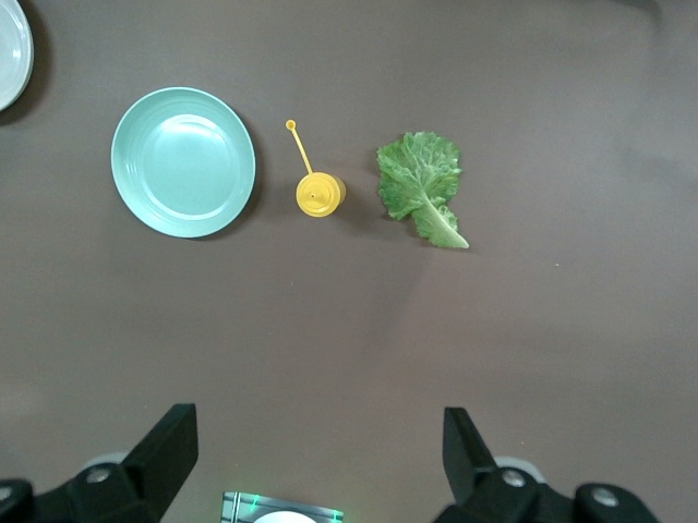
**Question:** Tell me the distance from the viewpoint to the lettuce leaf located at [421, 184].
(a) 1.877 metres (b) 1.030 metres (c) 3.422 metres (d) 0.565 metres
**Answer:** d

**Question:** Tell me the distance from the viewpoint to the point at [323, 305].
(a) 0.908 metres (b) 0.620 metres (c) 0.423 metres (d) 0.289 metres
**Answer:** b

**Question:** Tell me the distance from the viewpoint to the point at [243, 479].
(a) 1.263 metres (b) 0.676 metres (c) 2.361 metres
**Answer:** b

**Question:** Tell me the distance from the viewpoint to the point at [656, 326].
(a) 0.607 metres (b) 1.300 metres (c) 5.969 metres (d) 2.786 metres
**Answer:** a

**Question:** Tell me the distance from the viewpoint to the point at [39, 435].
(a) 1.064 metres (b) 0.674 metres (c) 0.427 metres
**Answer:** b

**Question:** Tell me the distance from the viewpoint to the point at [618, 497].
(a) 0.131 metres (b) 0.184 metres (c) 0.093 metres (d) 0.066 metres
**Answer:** c

